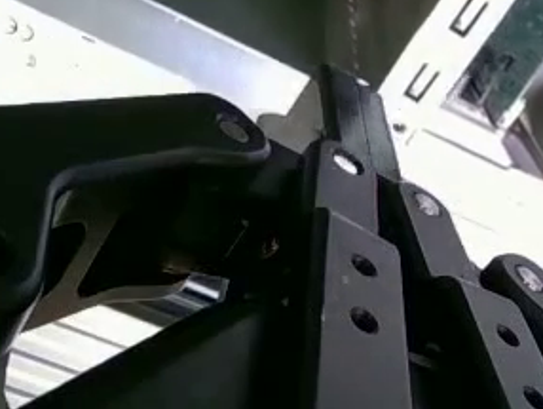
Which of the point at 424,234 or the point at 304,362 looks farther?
the point at 424,234

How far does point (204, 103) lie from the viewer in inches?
4.47

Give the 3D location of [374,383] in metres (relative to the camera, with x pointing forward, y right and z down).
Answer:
(0.074, 0.010, 0.017)

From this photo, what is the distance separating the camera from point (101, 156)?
0.304ft

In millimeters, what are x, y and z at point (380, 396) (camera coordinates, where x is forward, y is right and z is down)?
(73, 10, 18)

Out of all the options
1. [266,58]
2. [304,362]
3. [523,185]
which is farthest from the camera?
[523,185]

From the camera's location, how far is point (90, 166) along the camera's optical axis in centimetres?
9.0

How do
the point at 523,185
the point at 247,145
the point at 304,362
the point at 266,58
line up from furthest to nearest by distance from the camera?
the point at 523,185 > the point at 266,58 > the point at 247,145 > the point at 304,362

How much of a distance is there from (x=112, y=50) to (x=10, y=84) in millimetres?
34

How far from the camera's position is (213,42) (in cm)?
21.1

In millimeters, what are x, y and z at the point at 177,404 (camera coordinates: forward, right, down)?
(72, -9, 18)

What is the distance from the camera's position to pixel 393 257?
0.097 meters

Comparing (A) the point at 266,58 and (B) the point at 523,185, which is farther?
(B) the point at 523,185

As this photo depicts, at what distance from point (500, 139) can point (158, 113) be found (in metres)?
0.215

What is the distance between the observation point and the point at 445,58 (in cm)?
19.3

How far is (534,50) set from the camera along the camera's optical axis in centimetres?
29.2

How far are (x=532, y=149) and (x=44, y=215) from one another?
0.826 feet

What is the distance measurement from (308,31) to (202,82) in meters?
0.043

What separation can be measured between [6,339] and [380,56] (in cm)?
19.3

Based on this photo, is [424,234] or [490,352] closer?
[490,352]

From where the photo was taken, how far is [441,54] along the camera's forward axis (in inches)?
7.56

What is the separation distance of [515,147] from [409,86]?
0.361 feet

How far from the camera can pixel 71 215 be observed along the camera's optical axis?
0.299 feet
